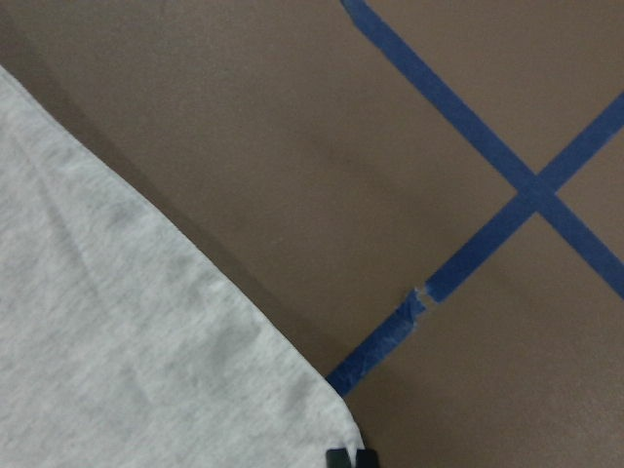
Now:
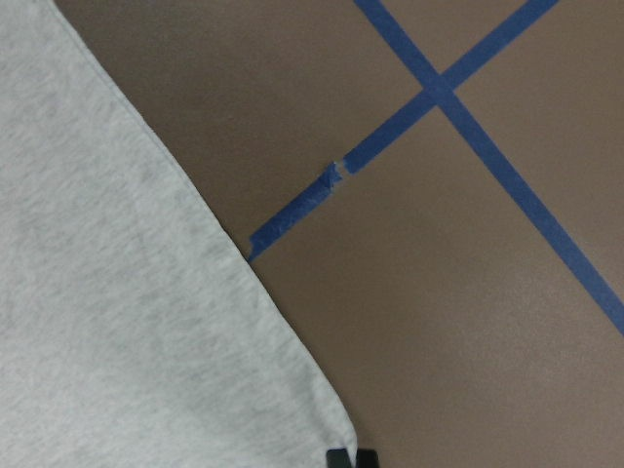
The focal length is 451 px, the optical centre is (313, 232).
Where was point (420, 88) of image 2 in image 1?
[514, 191]
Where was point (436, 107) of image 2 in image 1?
[536, 214]
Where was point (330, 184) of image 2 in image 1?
[411, 317]
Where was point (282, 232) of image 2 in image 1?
[354, 383]
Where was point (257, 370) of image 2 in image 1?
out of view
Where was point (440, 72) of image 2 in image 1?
[536, 172]
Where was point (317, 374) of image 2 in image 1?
out of view
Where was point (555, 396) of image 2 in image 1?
out of view
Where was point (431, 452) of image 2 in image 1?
out of view
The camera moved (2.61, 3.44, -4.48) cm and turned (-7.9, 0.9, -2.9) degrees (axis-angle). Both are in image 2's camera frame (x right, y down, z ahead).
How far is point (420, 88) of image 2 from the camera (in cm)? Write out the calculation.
Same point in image 1: (514, 191)
Lens distortion: small
With the camera's turn undone = (514, 191) rotated by (7.9, -0.9, 2.9) degrees = (513, 138)
Shift in x = 513 - 420 = 93 px
Pixels from centre = 513 - 313 = 200 px
Depth = (focal length * move right - pixels from centre * move ahead) / shift = (451 * 2.61 - 200 * (-4.48)) / 93 = (1177.11 - (-896)) / 93 = 2073.11 / 93 = 22.3 cm
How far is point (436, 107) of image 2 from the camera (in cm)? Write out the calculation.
Same point in image 1: (536, 214)
Lens distortion: small
With the camera's turn undone = (536, 214) rotated by (7.9, -0.9, 2.9) degrees = (532, 163)
Shift in x = 532 - 436 = 96 px
Pixels from centre = 532 - 313 = 219 px
Depth = (focal length * move right - pixels from centre * move ahead) / shift = (451 * 2.61 - 219 * (-4.48)) / 96 = (1177.11 - (-981.12)) / 96 = 2158.23 / 96 = 22.5 cm
